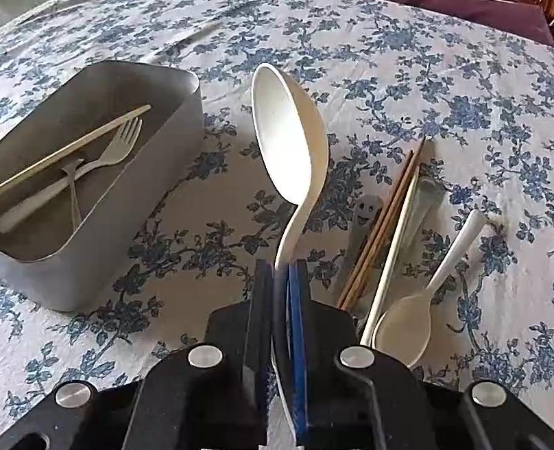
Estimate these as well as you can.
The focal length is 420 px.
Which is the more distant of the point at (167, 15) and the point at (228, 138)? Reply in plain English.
The point at (167, 15) is the more distant one.
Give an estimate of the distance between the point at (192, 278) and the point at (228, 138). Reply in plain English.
I'd say 5.5 in.
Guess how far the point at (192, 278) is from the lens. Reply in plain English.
Maybe 10.3 in.
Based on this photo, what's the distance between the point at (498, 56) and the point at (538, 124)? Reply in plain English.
I'd say 6.2 in.
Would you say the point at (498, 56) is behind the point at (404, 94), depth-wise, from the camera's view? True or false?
true
